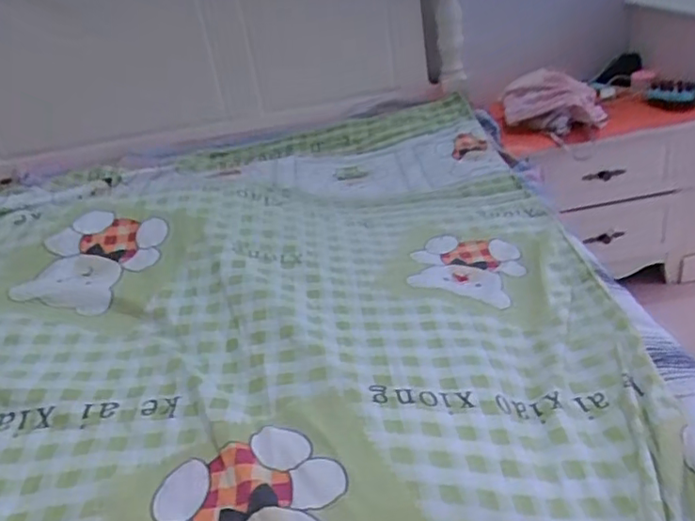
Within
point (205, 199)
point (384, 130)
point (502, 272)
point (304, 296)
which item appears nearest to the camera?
point (304, 296)

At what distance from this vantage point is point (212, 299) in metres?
0.82

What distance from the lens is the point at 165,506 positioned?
53.4cm

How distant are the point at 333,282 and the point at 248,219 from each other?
22.5 cm

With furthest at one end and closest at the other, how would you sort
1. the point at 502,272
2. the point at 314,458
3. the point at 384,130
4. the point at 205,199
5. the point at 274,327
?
the point at 384,130
the point at 205,199
the point at 502,272
the point at 274,327
the point at 314,458

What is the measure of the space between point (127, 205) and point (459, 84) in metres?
1.07

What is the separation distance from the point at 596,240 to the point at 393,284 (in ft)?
3.02

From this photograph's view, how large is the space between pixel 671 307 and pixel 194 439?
141.9 centimetres

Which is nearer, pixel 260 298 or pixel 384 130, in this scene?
pixel 260 298

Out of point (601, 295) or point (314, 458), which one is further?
point (601, 295)

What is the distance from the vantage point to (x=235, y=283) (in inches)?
32.88

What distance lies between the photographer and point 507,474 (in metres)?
0.56

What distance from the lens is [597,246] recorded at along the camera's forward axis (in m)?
1.58

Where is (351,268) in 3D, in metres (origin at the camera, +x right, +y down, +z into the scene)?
(0.006, 0.012, 0.926)

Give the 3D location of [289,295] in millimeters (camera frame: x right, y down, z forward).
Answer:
(-79, 48, 810)

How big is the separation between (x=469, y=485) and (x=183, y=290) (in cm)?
50.0

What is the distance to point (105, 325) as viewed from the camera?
816 mm

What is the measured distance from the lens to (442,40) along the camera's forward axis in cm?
167.7

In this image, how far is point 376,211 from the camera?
1.18 metres

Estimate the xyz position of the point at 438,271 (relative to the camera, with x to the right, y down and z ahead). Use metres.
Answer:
(0.144, 0.017, 0.938)

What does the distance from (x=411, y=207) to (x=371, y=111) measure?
0.59 metres

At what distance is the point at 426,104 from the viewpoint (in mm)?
1662

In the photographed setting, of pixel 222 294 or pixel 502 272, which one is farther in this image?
pixel 502 272
